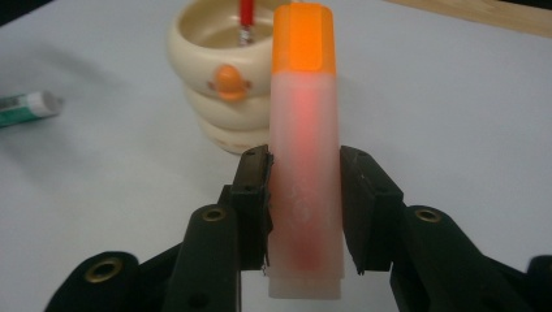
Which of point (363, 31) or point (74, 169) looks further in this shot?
point (363, 31)

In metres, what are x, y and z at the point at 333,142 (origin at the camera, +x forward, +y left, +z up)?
(0.087, -0.018, 0.004)

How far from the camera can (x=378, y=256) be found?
0.251 feet

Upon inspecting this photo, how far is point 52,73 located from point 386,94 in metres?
0.374

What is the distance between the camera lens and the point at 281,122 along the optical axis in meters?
0.087

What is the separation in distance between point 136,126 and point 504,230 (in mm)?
309

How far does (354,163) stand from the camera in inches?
3.32

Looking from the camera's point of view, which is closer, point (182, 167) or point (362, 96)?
point (182, 167)

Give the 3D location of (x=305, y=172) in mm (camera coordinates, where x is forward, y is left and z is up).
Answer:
(84, -9, -5)

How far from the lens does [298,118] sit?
3.40 inches

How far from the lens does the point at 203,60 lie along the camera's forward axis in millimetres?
163

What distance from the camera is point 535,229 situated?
18.6 centimetres

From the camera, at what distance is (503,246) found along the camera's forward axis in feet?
0.598

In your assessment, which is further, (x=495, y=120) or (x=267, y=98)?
(x=495, y=120)

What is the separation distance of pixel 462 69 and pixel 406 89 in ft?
0.209

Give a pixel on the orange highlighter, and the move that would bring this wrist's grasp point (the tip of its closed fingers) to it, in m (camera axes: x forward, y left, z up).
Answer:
(306, 148), offset (-0.028, 0.000, 0.009)

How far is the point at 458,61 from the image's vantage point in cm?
28.3

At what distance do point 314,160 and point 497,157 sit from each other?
0.210 meters
